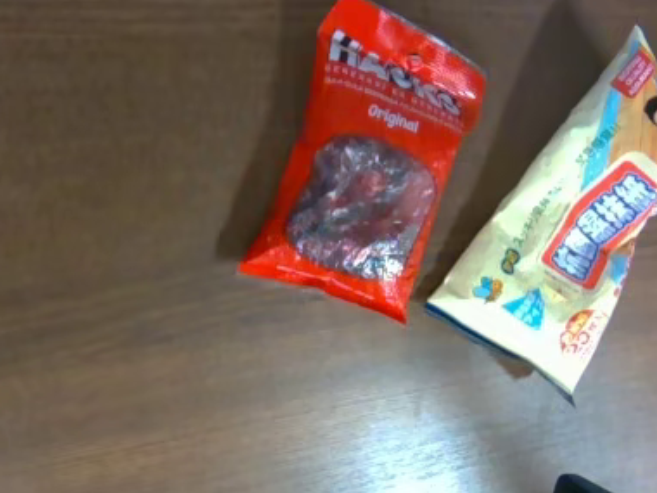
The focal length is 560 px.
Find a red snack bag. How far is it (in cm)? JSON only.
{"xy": [396, 90], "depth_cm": 31.1}
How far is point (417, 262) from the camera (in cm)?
33.8
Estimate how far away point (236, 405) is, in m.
0.354
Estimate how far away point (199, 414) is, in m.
0.348
